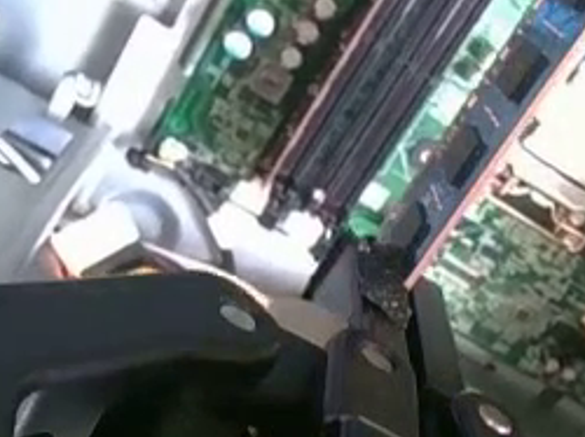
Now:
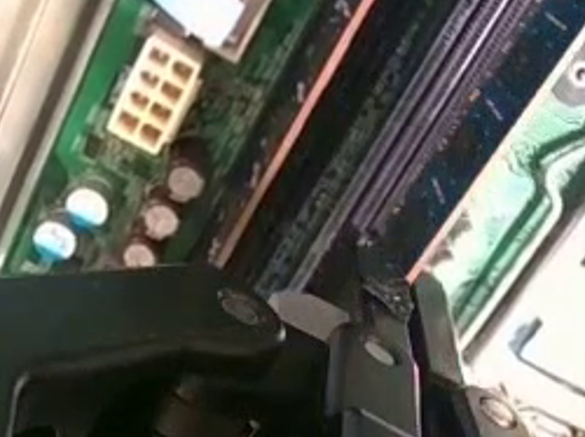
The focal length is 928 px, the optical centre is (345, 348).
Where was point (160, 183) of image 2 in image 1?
[308, 8]
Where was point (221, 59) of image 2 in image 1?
out of view
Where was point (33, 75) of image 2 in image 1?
out of view
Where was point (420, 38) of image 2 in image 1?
out of view
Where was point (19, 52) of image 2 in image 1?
out of view
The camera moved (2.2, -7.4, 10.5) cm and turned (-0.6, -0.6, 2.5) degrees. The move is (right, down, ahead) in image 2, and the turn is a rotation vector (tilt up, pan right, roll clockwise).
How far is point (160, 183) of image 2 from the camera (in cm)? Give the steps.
In image 1: (308, 8)
Lens distortion: small
Without the rotation = (308, 8) rotated by (0.6, 0.6, -2.5) degrees = (303, -1)
Parallax in y = -1 - 183 = -184 px
Pixels from centre = -1 - 348 = -349 px
Depth = (focal length × move down - pixels from centre × move ahead) / parallax = (928 × (-7.4) - (-349) × 10.5) / (-184) = (-6867.2 - (-3664.5)) / (-184) = -3202.7 / (-184) = 17.4 cm
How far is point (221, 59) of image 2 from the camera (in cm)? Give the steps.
In image 1: out of view, so can't triangulate
Depth by eye ≈ 16.1 cm
